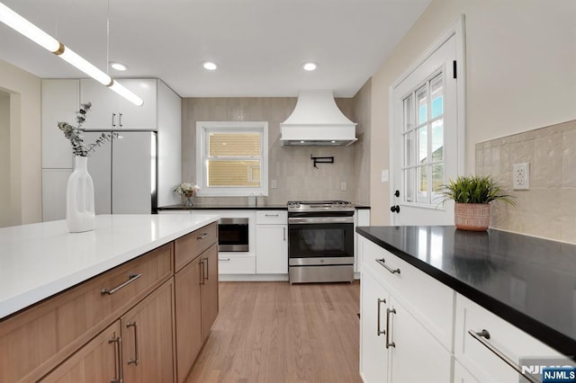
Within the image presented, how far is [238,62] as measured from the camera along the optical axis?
2752 mm

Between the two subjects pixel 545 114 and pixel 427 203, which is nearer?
pixel 545 114

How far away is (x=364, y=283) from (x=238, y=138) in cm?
306

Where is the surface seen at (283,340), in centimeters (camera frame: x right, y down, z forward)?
(-3, 111, 196)

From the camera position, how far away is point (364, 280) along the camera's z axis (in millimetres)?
1429

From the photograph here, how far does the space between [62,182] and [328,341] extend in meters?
3.46

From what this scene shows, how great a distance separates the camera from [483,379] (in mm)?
573

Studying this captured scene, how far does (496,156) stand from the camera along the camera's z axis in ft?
4.30

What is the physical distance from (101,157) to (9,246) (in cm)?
252

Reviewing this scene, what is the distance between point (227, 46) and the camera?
2459 mm

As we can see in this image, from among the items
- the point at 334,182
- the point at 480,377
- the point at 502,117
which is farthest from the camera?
the point at 334,182

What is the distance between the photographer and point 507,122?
49.0 inches

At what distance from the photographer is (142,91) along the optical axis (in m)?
3.10

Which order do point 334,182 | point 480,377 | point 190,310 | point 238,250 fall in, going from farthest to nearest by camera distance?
point 334,182 → point 238,250 → point 190,310 → point 480,377

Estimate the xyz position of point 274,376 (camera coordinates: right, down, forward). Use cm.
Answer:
(-8, 112, 159)

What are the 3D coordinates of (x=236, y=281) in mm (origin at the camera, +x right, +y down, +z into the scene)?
(-645, 1127, 3273)

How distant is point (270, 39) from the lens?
2.33 meters

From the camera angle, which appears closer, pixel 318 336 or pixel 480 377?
pixel 480 377

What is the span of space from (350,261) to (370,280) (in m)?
1.88

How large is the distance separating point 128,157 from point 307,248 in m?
2.38

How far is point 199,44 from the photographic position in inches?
95.4

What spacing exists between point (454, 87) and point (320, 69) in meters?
1.63

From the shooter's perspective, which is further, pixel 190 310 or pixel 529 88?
pixel 190 310
